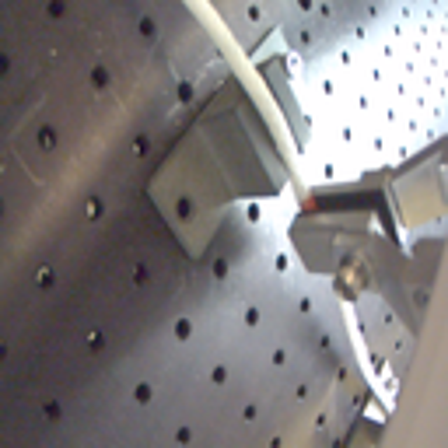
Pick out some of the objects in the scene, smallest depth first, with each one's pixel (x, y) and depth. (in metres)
1. white cable: [246, 75]; 0.115 m
2. grey metal bracket: [229, 155]; 0.138 m

